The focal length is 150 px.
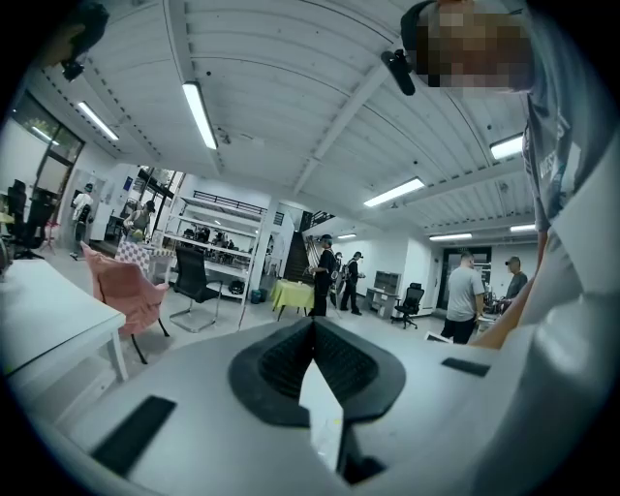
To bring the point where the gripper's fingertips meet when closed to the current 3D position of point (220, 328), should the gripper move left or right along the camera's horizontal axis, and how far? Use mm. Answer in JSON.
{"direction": "left", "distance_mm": 1122}

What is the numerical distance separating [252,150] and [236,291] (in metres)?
2.453

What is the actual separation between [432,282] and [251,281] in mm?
5079

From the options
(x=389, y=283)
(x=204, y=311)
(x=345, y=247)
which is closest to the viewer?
(x=204, y=311)

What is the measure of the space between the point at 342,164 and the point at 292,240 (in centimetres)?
356.8

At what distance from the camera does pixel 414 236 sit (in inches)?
135.69

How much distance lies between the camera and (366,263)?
14.606ft

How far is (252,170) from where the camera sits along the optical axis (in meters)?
2.676

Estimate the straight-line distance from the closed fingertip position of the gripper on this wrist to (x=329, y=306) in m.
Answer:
3.688

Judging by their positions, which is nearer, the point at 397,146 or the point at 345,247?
the point at 397,146

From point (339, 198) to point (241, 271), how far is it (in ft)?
8.551

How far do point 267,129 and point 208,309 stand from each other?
2.668 meters

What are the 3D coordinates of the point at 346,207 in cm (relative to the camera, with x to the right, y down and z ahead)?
(87.3, -103.8, 362.8)

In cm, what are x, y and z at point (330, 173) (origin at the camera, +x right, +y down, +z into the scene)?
(32.1, -129.4, 237.2)

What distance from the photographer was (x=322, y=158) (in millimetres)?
2007

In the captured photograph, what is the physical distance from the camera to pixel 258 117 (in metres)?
1.382

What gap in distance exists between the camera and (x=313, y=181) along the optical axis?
2.743 meters

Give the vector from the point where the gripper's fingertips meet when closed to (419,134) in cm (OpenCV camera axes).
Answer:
(118.1, -131.7, 103.9)

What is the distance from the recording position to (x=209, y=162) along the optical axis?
2327mm

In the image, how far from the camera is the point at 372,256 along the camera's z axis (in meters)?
4.314

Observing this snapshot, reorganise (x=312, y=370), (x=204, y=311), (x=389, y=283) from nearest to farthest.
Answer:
1. (x=312, y=370)
2. (x=204, y=311)
3. (x=389, y=283)

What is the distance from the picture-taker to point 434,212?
8.638ft

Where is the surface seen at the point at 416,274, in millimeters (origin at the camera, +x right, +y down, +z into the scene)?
(2793, 716, 3430)

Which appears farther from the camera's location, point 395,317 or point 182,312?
point 395,317

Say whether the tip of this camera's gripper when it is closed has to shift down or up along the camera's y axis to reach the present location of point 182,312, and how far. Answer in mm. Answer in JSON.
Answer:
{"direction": "down", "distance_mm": 775}

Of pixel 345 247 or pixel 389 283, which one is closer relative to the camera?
pixel 389 283

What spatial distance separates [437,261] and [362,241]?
8.423ft
